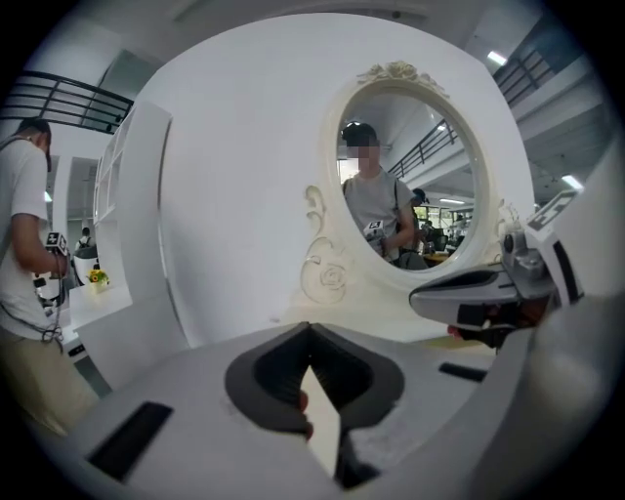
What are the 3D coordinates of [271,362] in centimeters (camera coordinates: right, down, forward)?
(-1.9, 5.6, 6.1)

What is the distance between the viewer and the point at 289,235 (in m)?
0.40

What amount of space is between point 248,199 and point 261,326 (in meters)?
0.48

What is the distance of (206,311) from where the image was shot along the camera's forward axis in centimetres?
61.9

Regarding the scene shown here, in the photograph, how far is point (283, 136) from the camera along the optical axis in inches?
14.39

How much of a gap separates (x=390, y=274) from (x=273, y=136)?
0.51m

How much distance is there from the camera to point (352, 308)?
375mm

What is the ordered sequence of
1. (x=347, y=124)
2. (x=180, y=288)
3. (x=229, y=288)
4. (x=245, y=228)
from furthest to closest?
(x=180, y=288)
(x=229, y=288)
(x=245, y=228)
(x=347, y=124)

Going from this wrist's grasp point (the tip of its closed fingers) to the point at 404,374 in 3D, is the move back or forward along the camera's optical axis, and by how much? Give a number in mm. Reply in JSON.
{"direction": "back", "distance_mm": 68}

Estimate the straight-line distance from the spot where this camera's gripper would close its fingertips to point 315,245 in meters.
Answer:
0.26

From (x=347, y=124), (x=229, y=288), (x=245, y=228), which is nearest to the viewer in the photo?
(x=347, y=124)

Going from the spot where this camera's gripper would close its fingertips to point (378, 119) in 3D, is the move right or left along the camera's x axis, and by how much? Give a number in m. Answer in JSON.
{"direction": "right", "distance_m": 0.194}

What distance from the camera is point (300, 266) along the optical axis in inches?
15.63

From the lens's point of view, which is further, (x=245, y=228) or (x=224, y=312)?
(x=224, y=312)

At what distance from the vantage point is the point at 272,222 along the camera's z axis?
42.3 cm

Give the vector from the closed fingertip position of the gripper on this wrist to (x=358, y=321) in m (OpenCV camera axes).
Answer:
(0.107, 0.120, 0.211)

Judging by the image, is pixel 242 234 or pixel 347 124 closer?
pixel 347 124

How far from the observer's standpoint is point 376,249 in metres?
0.35

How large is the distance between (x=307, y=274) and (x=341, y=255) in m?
0.10

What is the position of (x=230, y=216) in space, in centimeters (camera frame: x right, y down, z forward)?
(-28.9, -12.0, 49.2)

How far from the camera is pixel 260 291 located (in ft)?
1.69

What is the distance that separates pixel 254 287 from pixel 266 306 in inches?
3.23

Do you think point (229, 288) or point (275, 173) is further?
point (229, 288)

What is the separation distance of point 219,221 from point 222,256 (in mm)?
139

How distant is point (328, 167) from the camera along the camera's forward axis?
0.33 m

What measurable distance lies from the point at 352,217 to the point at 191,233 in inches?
26.76

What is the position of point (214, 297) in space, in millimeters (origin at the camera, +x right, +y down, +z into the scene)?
(-438, 220, 586)
